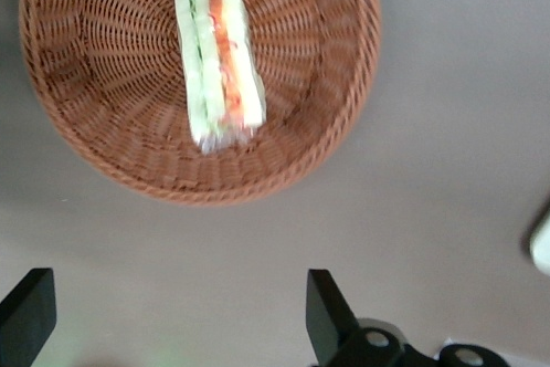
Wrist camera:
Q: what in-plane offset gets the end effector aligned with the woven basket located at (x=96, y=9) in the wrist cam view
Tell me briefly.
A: Roughly 0.093 m left and 0.128 m up.
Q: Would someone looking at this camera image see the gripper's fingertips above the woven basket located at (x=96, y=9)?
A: No.
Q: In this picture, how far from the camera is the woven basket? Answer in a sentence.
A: I'd say 0.383 m.
